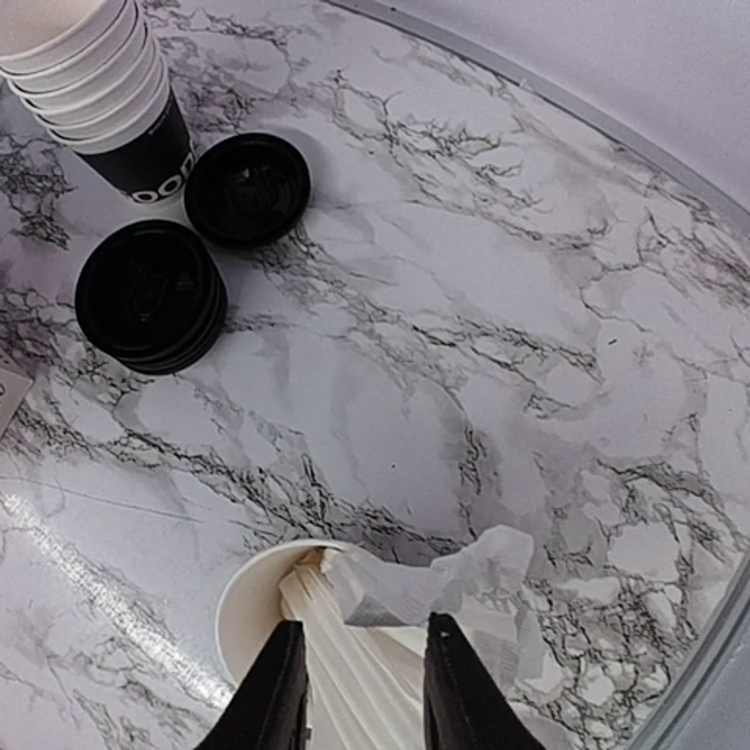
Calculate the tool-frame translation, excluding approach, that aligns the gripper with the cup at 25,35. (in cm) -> Move the gripper 17.3 centimetres to the left and 15.5 centimetres up.
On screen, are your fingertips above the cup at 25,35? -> No.
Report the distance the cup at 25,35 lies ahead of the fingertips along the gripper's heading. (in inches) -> About 7.9 inches along the axis.
